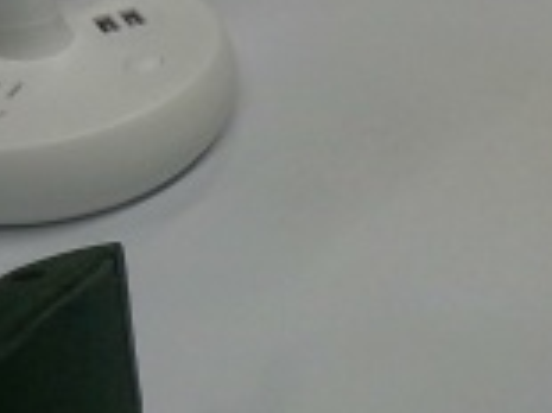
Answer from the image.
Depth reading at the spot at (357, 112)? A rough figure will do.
Maybe 27 cm.
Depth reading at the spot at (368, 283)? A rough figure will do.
Maybe 21 cm.
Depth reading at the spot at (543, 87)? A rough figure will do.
Maybe 28 cm.
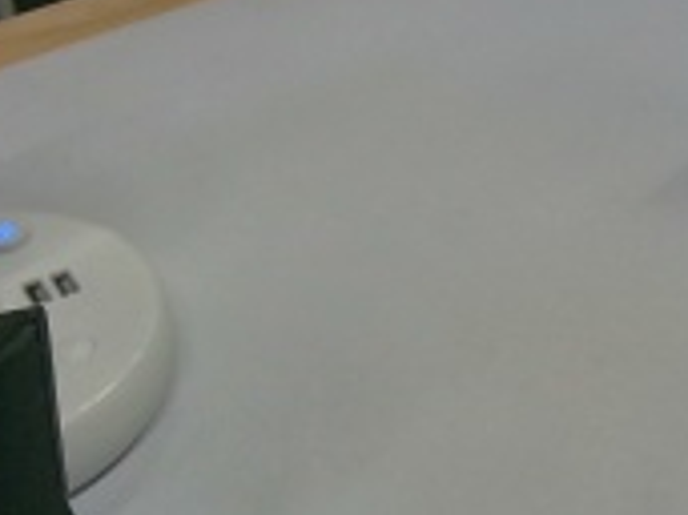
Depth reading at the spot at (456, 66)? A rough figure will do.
Maybe 47 cm.
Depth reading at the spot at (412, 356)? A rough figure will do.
Maybe 29 cm.
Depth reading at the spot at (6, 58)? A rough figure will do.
Maybe 50 cm.
